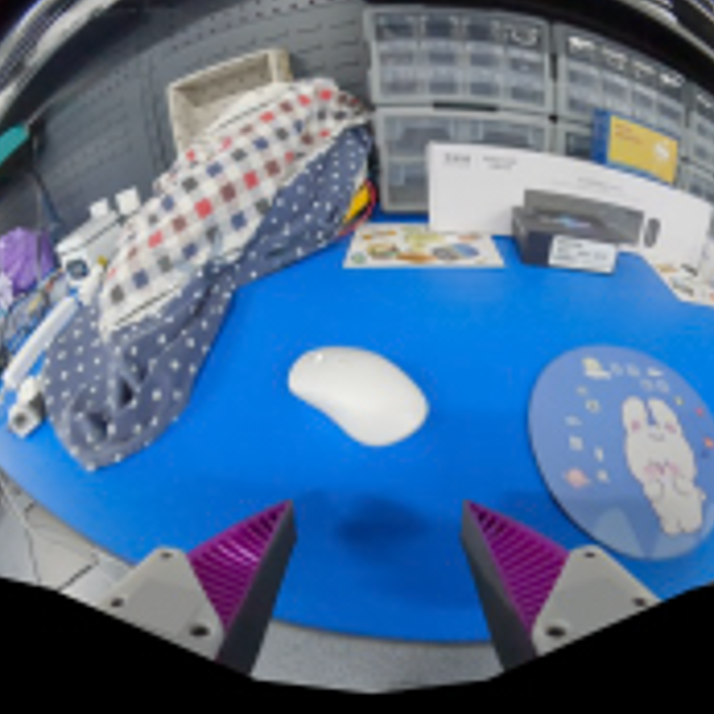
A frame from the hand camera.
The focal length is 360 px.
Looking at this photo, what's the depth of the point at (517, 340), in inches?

12.8in

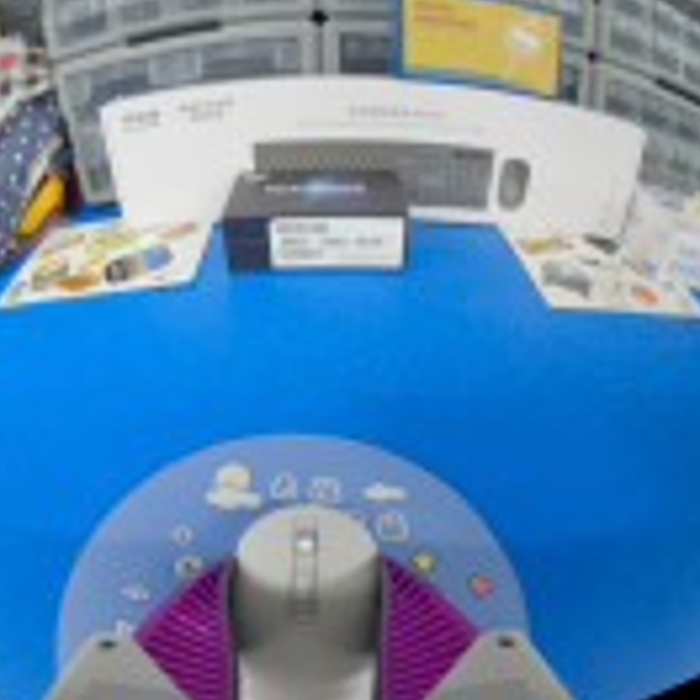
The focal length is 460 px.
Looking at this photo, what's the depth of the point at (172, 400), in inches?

10.7in

